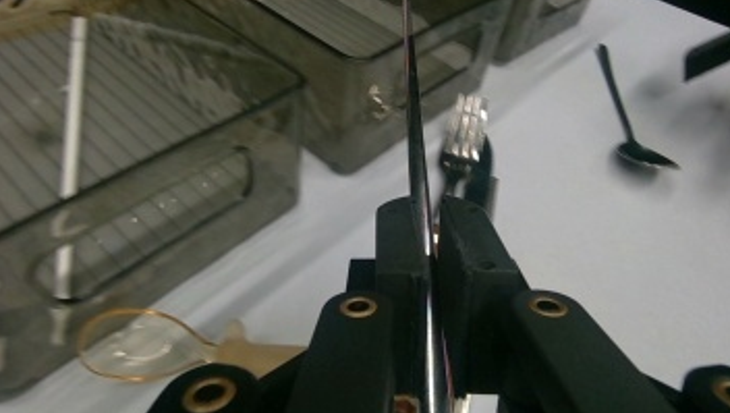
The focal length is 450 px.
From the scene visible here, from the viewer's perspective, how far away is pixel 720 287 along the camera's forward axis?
24.3 cm

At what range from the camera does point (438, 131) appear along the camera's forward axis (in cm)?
30.1

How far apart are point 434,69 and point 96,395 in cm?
22.7

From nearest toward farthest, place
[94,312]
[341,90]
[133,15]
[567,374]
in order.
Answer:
[567,374] < [94,312] < [341,90] < [133,15]

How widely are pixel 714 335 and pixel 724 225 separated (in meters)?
0.090

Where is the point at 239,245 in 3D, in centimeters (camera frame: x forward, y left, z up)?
(22.6, 6.2, -1.9)

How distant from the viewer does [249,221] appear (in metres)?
0.218

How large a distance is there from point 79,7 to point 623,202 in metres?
0.398

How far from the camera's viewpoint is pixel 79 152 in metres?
0.252

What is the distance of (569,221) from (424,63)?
0.413 ft

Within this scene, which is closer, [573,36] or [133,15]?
[133,15]

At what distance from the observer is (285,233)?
0.234 meters

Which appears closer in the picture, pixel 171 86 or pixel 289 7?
pixel 171 86

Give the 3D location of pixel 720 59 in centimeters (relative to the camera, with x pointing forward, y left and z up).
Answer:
(31.7, -26.3, 10.9)

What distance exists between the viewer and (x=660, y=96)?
1.185 feet

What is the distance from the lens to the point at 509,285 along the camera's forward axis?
7.5cm

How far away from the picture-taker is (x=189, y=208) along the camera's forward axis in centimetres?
18.1

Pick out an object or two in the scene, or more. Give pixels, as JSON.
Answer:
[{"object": "clear plastic spoon", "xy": [137, 343]}, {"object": "chopstick", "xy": [411, 113]}]
